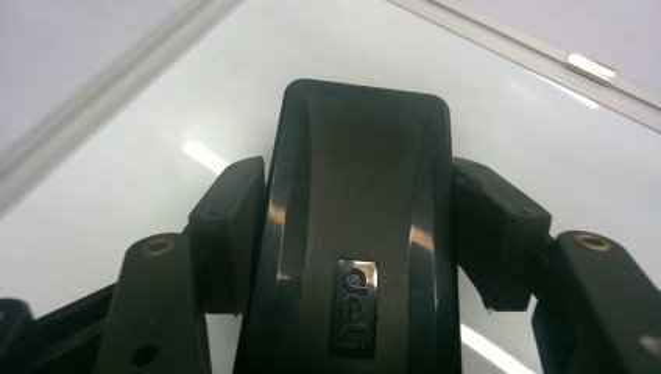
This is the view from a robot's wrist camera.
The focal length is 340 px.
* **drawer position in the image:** Not in this picture.
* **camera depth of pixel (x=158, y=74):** 13.6 centimeters.
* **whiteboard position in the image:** (x=155, y=179)
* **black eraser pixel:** (x=357, y=203)
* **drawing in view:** No.
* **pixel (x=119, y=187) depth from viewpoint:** 11.8 centimeters.
